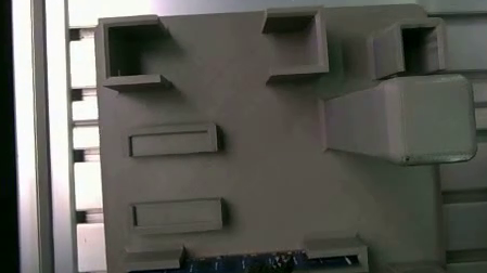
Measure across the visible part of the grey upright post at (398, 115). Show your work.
Real size ~ 2.8 cm
Opposite edges: (398, 77), (398, 163)
Size in the image = 163 - 77 = 86 px
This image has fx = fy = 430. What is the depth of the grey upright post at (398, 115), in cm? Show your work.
Depth = focal length * real size / size in the image = 430 * 2.8 / 86 = 14.0 cm
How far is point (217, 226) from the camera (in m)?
0.260
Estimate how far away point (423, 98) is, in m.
0.139
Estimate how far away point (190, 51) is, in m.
0.276
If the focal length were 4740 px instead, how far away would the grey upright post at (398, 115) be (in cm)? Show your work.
Depth = focal length * real size / size in the image = 4740 * 2.8 / 86 = 154.3 cm
